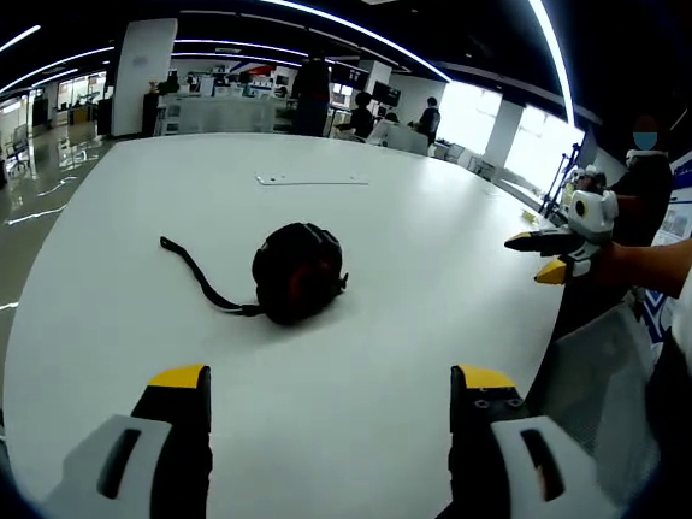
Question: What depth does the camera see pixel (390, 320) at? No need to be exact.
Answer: approx. 28 centimeters

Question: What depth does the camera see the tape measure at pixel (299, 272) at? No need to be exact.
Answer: approx. 21 centimeters

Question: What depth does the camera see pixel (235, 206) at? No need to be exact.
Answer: approx. 40 centimeters

